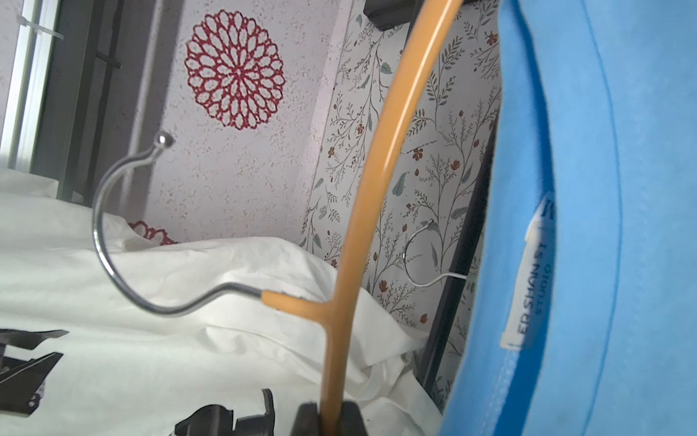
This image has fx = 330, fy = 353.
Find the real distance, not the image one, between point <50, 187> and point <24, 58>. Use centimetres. about 16.0 cm
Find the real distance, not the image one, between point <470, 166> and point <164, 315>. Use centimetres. about 34.5 cm
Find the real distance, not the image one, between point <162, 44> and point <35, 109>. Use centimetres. about 17.5 cm
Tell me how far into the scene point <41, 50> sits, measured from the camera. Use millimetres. about 366 mm
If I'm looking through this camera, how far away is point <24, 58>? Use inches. about 14.3 in
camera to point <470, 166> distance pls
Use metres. about 0.388 m
